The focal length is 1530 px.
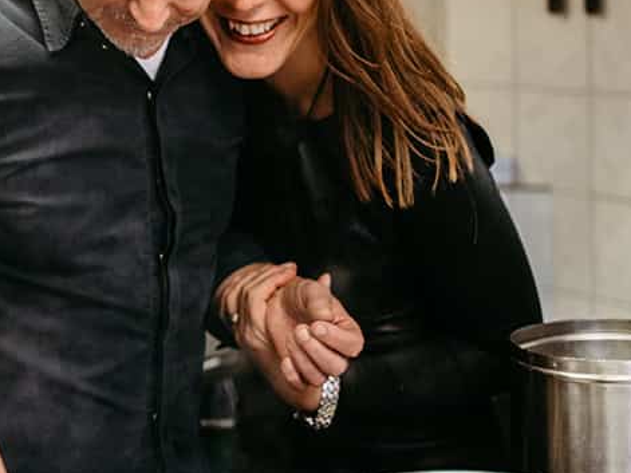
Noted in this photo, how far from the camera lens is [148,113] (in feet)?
6.53

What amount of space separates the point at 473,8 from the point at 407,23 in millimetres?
2586

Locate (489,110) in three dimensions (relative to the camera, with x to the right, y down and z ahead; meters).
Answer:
(0.52, -0.38, 4.68)

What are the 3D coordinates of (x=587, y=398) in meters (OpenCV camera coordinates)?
(0.30, 0.18, 1.74)

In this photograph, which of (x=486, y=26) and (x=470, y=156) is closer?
(x=470, y=156)

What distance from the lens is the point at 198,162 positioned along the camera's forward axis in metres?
2.06

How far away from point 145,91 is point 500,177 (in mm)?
2677

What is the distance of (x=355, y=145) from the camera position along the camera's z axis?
2167 mm

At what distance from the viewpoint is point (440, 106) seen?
2.14 metres

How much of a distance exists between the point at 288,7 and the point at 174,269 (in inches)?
14.8

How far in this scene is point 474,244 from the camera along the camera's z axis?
7.22ft

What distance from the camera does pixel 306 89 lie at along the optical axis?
219 centimetres

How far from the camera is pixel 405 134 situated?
6.97ft

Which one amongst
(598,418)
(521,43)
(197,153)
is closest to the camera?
(598,418)

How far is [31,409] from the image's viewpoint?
200 centimetres

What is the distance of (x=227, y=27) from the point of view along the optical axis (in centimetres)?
199

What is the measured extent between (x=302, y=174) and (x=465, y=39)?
2.54 metres

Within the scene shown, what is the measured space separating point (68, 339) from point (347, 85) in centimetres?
52

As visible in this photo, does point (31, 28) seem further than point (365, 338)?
No

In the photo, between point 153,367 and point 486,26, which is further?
point 486,26

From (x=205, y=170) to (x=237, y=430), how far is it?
2.28 feet

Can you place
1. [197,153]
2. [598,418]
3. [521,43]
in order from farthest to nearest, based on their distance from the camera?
[521,43] > [197,153] > [598,418]

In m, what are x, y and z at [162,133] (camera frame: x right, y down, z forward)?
(-0.20, -0.14, 2.00)
